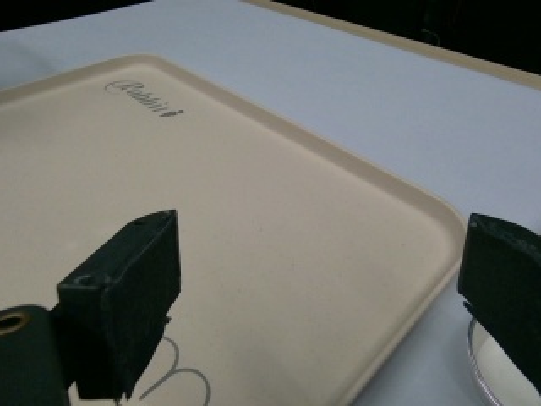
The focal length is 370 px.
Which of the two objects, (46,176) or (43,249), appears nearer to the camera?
(43,249)

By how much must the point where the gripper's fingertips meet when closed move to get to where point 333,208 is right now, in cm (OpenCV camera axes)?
(2.7, -0.3, 11.5)

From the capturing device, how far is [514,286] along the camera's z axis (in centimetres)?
7.5

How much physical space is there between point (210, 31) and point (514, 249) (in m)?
0.487

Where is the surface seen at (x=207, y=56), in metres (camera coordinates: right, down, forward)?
(-0.072, -0.166, 0.420)

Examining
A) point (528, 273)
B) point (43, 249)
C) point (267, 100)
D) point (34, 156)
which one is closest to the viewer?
point (528, 273)

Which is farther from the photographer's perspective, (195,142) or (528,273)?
(195,142)

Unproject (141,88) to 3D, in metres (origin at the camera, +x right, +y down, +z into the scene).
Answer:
(-0.123, -0.109, 0.356)

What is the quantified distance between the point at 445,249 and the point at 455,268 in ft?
0.068

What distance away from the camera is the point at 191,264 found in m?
0.198

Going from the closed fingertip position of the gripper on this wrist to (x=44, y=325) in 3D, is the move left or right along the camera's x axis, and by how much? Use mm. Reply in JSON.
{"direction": "left", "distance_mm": 49}

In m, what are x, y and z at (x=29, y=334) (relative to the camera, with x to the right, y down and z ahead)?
(-0.037, 0.020, 0.058)

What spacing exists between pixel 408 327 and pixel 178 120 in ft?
0.782

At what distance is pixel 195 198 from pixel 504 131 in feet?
0.821

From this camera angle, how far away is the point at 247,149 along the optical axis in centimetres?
27.6

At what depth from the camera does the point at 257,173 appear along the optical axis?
25.4 cm

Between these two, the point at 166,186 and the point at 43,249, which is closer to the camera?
the point at 43,249

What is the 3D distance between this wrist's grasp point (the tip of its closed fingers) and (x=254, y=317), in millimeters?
81

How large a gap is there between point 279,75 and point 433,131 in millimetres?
168

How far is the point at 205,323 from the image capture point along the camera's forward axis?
6.79 inches

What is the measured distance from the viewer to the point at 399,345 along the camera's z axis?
0.539 ft

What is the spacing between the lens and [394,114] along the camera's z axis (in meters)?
0.314

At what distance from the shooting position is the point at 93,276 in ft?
0.213

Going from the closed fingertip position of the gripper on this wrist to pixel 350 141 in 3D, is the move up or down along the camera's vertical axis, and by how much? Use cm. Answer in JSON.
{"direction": "up", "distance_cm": 5.5}

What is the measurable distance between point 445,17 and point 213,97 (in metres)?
1.511

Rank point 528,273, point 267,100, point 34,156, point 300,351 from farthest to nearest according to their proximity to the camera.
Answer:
1. point 267,100
2. point 34,156
3. point 300,351
4. point 528,273

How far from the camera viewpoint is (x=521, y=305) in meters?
0.073
